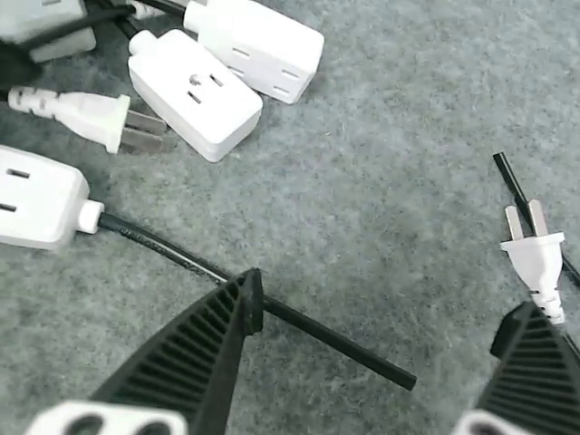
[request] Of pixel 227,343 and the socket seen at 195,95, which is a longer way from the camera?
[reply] The socket seen at 195,95
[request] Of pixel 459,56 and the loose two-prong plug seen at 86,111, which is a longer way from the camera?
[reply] Pixel 459,56
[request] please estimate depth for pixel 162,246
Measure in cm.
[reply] 15.7 cm
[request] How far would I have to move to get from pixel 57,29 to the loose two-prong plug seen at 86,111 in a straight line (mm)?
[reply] 38 mm
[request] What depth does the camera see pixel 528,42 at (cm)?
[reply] 24.4 cm
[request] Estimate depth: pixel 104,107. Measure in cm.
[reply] 15.3 cm
